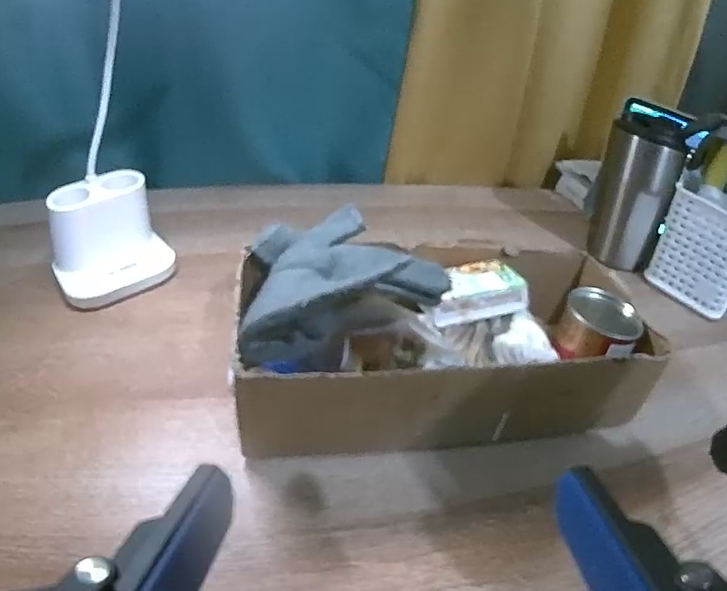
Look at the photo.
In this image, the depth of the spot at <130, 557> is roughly 7 cm.
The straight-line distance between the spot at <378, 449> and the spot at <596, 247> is 37 cm.
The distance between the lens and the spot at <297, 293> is 23 cm.
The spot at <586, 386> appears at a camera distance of 25 cm.
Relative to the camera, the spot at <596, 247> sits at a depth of 50 cm.
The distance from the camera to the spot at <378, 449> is 26 cm.
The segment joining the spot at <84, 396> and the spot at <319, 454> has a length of 16 cm.
